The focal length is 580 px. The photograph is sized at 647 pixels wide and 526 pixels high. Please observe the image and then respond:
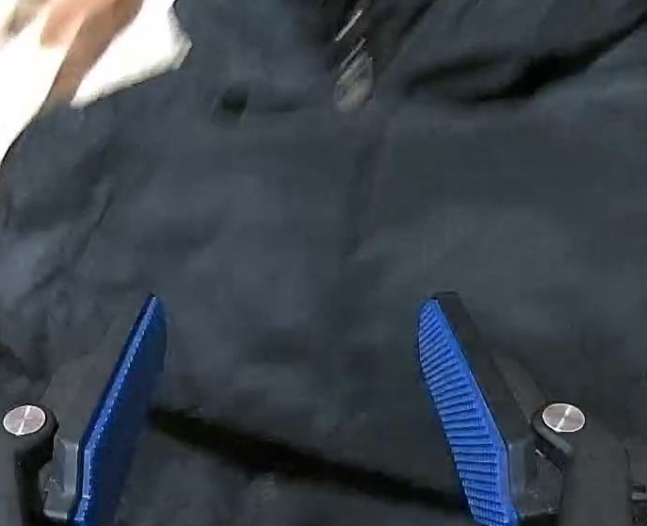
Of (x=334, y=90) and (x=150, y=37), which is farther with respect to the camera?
(x=150, y=37)

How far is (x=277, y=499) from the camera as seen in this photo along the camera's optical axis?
20.6 cm

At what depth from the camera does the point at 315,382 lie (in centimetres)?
20.4

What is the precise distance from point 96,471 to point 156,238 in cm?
19.7

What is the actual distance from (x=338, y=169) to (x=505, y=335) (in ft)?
0.328

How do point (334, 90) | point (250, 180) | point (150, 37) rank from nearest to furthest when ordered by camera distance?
point (250, 180) < point (334, 90) < point (150, 37)

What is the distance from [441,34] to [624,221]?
0.390 feet

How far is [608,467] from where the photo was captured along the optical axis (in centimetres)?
7.0

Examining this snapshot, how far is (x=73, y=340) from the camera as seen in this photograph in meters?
0.260

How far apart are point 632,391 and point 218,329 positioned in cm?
15.5

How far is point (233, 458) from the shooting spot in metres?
0.221

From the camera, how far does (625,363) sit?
177 millimetres

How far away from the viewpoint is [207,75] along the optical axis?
318 mm

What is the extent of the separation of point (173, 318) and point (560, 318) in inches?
5.95

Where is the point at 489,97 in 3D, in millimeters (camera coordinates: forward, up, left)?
(243, 71, -75)

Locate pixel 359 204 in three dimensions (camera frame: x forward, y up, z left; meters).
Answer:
(0.228, 0.023, -0.014)

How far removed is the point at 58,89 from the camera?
1.475ft

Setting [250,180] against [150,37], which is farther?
[150,37]

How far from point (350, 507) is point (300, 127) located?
0.167 meters

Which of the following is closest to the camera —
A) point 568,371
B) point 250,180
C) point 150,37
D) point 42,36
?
point 568,371

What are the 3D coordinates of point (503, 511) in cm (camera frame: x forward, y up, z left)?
(7.1, -3.4, -2.4)

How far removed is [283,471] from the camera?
211 mm

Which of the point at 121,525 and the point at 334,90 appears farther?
the point at 334,90
